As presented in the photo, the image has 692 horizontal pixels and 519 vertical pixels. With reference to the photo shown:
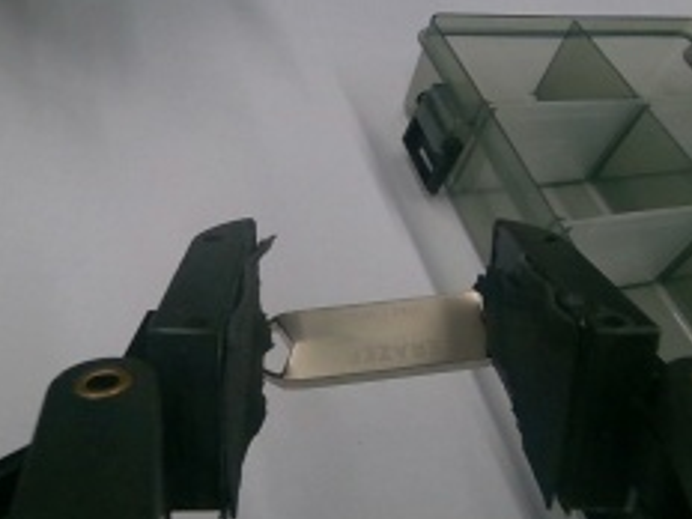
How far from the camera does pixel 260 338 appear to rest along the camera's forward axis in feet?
0.288

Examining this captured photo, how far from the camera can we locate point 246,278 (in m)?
0.085

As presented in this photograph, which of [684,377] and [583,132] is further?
[583,132]

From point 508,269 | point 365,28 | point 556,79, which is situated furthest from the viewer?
point 365,28

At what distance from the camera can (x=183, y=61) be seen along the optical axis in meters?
0.250

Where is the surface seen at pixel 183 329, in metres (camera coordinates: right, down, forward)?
(-0.018, 0.008, 0.071)

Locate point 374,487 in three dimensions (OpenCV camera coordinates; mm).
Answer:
(7, 58, 169)

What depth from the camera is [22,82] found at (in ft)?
0.738

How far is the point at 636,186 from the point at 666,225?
40 mm

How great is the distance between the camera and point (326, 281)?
0.203m

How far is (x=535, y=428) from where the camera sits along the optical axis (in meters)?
0.082

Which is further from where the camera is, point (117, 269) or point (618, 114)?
point (618, 114)

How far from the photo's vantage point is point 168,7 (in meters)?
0.269

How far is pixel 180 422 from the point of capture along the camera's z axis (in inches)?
2.82

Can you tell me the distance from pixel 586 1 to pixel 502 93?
12.7 cm

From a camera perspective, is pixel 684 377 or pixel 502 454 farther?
pixel 502 454

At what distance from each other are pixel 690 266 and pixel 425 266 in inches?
3.45

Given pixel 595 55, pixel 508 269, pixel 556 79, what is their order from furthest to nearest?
pixel 556 79
pixel 595 55
pixel 508 269

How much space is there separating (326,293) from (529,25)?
132 mm

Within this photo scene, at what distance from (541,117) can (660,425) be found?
0.165 metres

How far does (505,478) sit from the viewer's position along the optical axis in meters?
0.177

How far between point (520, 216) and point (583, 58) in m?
0.094

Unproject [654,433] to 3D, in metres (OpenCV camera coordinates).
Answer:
(0.032, 0.018, 0.069)
